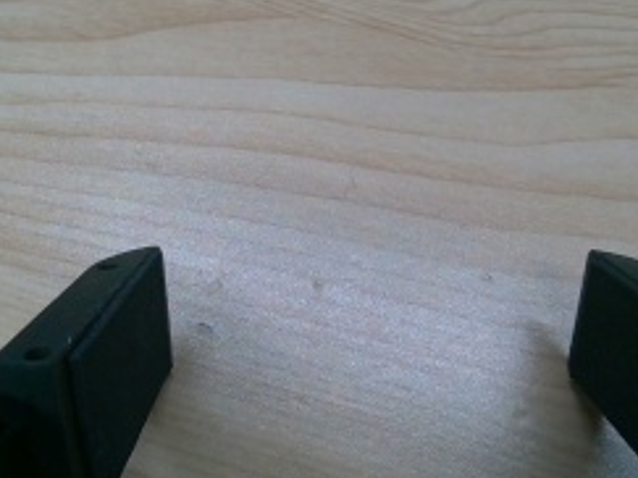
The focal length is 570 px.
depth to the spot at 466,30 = 5.8 inches.
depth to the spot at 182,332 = 4.3 inches.
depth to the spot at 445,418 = 4.0 inches.
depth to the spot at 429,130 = 5.2 inches.
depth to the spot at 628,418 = 3.0 inches.
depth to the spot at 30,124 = 5.2 inches.
